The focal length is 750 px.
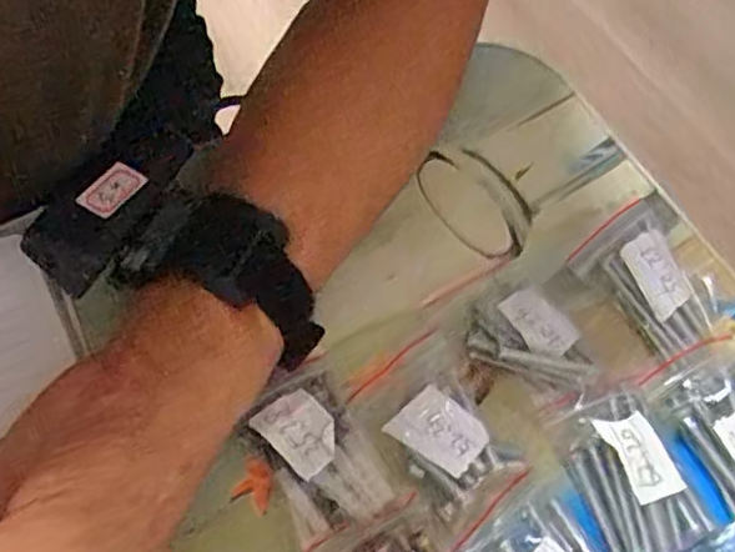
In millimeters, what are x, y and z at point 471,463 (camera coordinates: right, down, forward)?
(37, 67, 268)

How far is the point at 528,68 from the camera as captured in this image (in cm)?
37.3

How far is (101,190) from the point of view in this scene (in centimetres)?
28.1

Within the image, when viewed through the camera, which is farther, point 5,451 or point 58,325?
point 58,325

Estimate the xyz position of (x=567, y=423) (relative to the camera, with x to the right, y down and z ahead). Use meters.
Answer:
(0.074, 0.055, 0.281)

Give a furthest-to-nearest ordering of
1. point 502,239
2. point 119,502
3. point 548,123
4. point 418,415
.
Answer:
point 548,123 > point 502,239 > point 418,415 > point 119,502

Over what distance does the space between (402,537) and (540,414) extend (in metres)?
0.071

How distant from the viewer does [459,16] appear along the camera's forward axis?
1.020 feet

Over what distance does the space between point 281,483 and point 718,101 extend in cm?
96.3

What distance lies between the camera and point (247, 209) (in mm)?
279

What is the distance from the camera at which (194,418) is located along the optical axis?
0.796 feet

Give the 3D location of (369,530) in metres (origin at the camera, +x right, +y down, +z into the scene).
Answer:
(0.001, 0.088, 0.261)

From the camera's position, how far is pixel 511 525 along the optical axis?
10.43 inches

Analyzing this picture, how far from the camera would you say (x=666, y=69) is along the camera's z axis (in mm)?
1075

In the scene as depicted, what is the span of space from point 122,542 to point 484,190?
21.2cm

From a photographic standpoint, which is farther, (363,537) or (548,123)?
(548,123)

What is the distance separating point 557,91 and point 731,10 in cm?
85.0

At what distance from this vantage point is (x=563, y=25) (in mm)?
1216

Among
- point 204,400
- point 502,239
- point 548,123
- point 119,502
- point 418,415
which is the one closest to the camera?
point 119,502

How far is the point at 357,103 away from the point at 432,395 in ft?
0.377

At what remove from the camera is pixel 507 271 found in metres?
0.319

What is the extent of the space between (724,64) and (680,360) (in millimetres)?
880

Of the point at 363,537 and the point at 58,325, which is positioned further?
the point at 58,325
